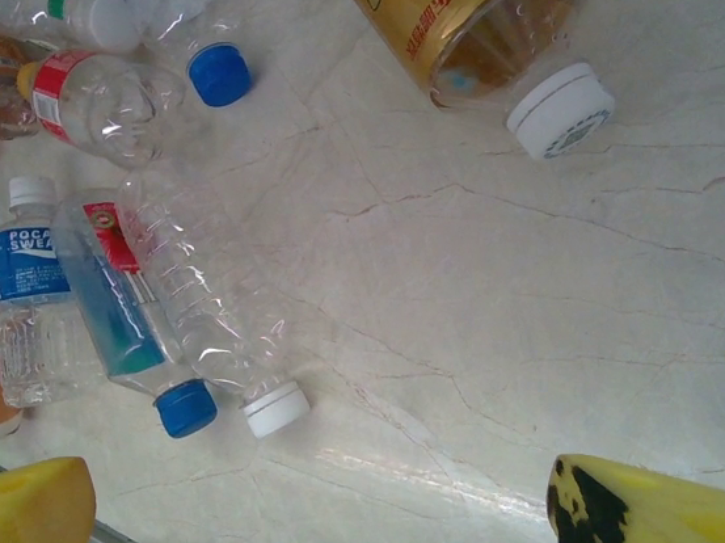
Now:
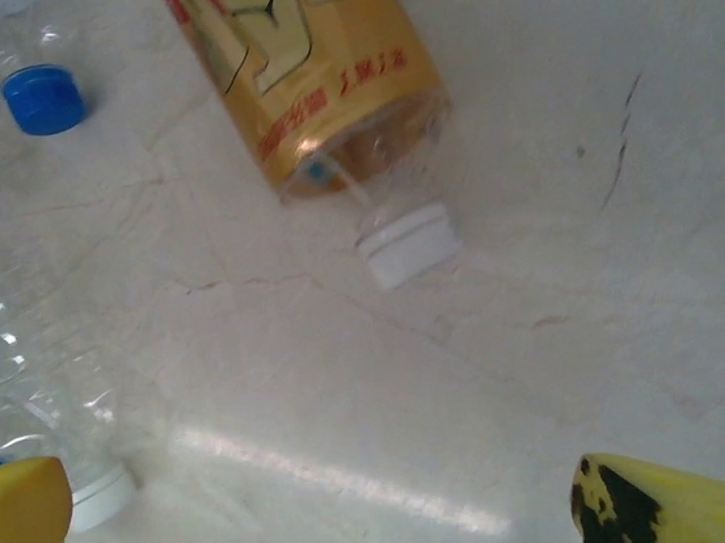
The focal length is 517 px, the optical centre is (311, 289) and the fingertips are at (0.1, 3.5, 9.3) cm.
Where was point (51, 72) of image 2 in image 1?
[225, 48]
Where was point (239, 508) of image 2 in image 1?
[405, 415]
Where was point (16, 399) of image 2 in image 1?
[206, 328]
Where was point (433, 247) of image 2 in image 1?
[583, 98]
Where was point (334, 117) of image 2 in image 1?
out of view
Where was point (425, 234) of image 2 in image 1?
[573, 89]
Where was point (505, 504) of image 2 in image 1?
[689, 380]
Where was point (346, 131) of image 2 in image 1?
[489, 1]
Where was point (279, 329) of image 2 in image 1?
[434, 239]
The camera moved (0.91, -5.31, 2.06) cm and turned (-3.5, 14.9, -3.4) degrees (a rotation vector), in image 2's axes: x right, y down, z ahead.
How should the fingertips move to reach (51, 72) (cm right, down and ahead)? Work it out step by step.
Match in image 1: (225, 48)
Lens distortion: small
Corrected for the turn = (225, 48) rotated by (3.5, -14.9, 3.4) degrees = (89, -23)
Disparity in y = -23 - 72 = -95 px
Pixels from centre = -23 - 289 = -312 px
Depth = (focal length × move down - pixels from centre × move ahead) / disparity = (517 × (-5.31) - (-312) × 2.06) / (-95) = (-2745.27 - (-642.72)) / (-95) = -2102.55 / (-95) = 22.1 cm
Right of the camera ≈ -11.2 cm
Down from the camera ≈ -9.4 cm
Offset = (right, down, depth) - fingertips = (-11.2, -9.4, 22.1) - (0.1, 3.5, 9.3) = (-11.3, -12.9, 12.8) cm
Between the fingers? no
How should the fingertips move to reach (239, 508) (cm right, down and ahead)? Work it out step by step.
Match in image 1: (405, 415)
Lens distortion: small
Corrected for the turn = (405, 415) rotated by (3.5, -14.9, 3.4) degrees = (263, 382)
Disparity in y = 382 - 508 = -126 px
Pixels from centre = 382 - 289 = 93 px
Depth = (focal length × move down - pixels from centre × move ahead) / disparity = (517 × (-5.31) - 93 × 2.06) / (-126) = (-2745.27 - 191.58) / (-126) = -2936.85 / (-126) = 23.3 cm
Right of the camera = (x - centre x) × depth / focal length = (239 - 311) × 23.3 / 517 = -3.2 cm
Down from the camera = (y - centre y) × depth / focal length = (508 - 289) × 23.3 / 517 = 9.9 cm
Offset = (right, down, depth) - fingertips = (-3.2, 9.9, 23.3) - (0.1, 3.5, 9.3) = (-3.3, 6.4, 14.0) cm
Between the fingers? no
